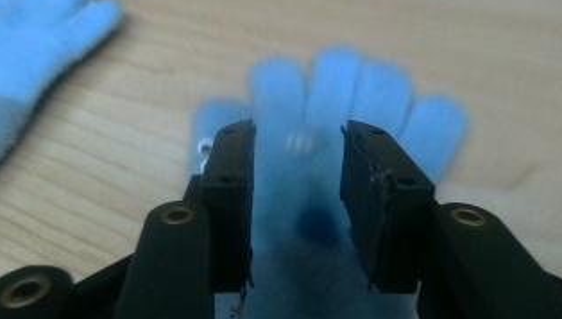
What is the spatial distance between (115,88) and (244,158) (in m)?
0.089

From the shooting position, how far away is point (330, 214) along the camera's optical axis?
107mm

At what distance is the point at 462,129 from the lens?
0.447 ft

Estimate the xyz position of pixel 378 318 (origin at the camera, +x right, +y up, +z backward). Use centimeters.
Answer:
(2.2, -3.6, -9.3)

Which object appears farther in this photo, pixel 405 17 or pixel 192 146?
pixel 405 17

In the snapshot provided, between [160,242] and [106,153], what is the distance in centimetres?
8.4

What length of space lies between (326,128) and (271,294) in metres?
0.057

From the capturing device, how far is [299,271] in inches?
3.85

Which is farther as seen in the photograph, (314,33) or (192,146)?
(314,33)

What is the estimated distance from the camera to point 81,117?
0.141 meters

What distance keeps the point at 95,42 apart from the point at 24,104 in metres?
0.036

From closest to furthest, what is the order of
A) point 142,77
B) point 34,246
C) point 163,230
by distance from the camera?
point 163,230 → point 34,246 → point 142,77

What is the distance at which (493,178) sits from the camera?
0.132 metres

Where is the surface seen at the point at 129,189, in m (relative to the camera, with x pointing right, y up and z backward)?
(-0.051, -0.010, -0.130)

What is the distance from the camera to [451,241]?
66mm

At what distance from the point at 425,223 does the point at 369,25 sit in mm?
109

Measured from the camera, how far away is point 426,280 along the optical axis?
7.4cm

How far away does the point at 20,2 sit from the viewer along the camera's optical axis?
0.149 m

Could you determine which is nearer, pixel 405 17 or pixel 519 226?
pixel 519 226

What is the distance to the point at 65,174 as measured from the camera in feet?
0.432

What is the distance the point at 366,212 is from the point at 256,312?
0.118 ft

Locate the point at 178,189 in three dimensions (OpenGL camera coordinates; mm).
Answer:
(-35, -10, -130)

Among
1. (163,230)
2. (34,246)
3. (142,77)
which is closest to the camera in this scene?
(163,230)
